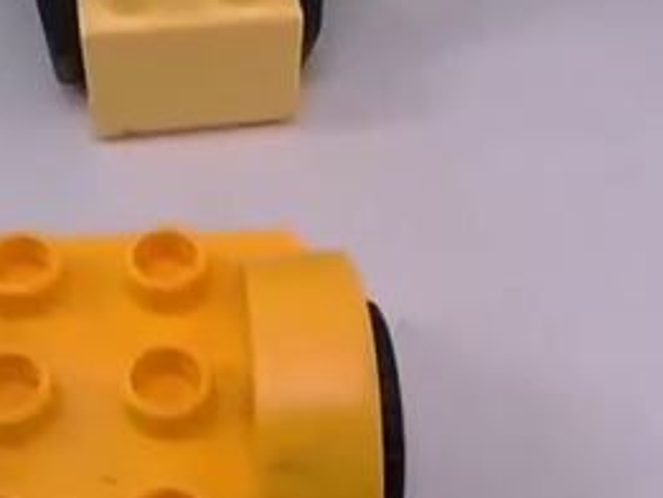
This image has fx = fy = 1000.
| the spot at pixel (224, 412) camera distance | 100 mm |
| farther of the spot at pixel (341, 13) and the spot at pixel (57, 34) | the spot at pixel (341, 13) |
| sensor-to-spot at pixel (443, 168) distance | 157 mm |
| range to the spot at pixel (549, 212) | 152 mm |
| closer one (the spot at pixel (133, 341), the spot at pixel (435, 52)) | the spot at pixel (133, 341) |
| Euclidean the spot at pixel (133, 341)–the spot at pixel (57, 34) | 65 mm |
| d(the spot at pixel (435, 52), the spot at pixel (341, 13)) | 19 mm |
